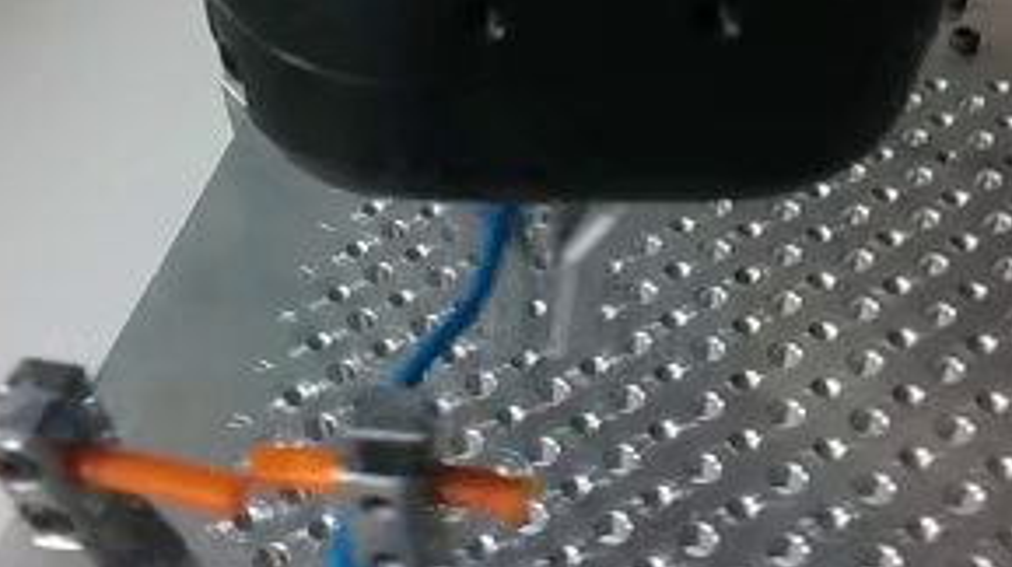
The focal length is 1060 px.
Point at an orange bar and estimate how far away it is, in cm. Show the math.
Position in the image: (134, 474)
Opposite edges: (63, 456), (244, 497)
Size in the image = √((244 − 63)² + (497 − 456)²) = 186 px
Physical size ≈ 1.4 cm
Depth = focal length × physical size / size in the image = 1060 × 1.4 / 186 = 8.0 cm
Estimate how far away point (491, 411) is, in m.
0.282
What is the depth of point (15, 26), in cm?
185.9
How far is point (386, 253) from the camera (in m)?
0.333
